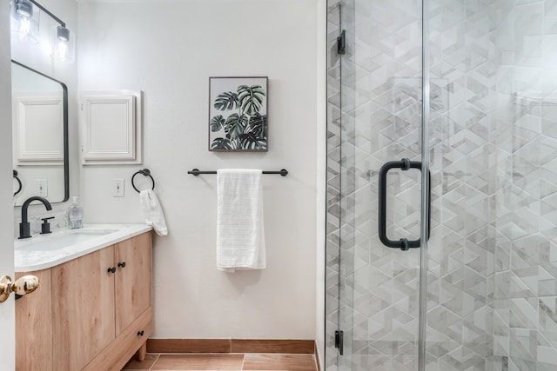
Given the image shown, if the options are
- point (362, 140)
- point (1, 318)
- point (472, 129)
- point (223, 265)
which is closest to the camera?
point (1, 318)

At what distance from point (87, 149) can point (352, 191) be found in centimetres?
169

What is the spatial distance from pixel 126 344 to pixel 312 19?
2.21m

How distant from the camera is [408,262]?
1036mm

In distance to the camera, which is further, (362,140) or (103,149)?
(103,149)

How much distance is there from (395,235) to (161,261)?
1.51 m

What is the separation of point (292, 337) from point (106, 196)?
154 centimetres

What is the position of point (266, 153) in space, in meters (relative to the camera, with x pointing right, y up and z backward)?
(-0.08, 0.21, -1.95)

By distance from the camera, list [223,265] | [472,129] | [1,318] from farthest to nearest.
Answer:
[223,265] > [472,129] > [1,318]

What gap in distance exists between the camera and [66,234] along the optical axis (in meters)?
1.66

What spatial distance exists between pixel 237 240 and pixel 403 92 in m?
1.25

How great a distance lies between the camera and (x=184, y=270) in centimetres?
196

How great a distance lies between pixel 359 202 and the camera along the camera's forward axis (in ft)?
4.31

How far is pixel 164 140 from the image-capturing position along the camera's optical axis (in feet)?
6.41

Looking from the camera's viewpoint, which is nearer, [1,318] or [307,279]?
[1,318]

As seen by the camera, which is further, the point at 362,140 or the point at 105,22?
the point at 105,22

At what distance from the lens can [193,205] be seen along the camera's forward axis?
1.96 meters

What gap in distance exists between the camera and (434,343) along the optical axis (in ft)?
2.97

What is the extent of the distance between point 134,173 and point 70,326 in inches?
40.5

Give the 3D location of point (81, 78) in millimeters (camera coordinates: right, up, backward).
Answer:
(-1294, 702, -1953)

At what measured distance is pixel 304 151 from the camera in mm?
1948

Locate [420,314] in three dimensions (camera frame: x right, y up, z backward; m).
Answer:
(0.46, -0.42, -0.96)

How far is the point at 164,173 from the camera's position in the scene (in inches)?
77.1
